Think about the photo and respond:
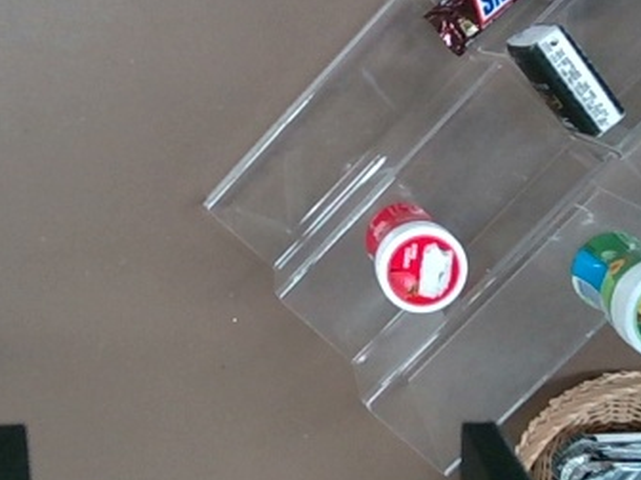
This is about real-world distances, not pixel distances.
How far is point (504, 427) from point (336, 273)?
223 millimetres

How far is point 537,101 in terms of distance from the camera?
1.903ft

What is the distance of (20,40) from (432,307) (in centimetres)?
37.6

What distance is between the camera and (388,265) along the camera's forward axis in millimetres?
415

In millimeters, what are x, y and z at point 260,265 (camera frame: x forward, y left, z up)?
(616, 49, -20)

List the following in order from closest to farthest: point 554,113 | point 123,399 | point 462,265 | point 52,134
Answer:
point 462,265
point 554,113
point 52,134
point 123,399

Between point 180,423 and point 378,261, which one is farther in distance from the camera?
point 180,423

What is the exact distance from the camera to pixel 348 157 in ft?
1.93

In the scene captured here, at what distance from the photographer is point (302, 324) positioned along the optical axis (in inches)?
24.65

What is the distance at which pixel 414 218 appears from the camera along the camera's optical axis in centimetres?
43.6

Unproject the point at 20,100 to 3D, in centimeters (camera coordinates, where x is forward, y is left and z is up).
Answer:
(57.5, 23.4, 10.9)

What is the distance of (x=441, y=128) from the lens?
1.913 ft

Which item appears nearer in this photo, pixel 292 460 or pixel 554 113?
pixel 554 113

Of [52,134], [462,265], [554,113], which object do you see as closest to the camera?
[462,265]

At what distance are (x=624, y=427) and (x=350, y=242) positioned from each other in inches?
10.43

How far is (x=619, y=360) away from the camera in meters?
0.64

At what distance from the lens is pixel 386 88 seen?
0.58m

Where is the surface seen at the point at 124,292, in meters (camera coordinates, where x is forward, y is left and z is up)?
(0.615, 0.159, -0.042)

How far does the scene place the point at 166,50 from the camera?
568 mm

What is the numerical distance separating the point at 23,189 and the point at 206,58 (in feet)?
0.59

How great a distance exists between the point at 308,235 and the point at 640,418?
299mm

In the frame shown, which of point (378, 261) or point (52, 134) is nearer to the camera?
point (378, 261)

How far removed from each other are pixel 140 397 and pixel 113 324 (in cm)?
6.6
